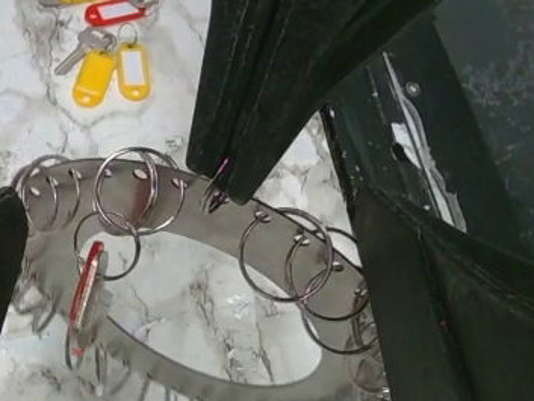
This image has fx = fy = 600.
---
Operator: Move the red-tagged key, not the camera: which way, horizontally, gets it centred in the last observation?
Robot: right
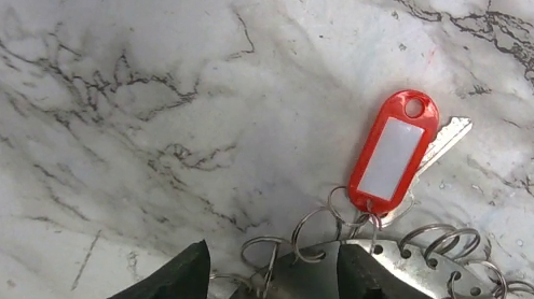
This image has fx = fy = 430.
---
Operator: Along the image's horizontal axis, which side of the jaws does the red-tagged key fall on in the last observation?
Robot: right
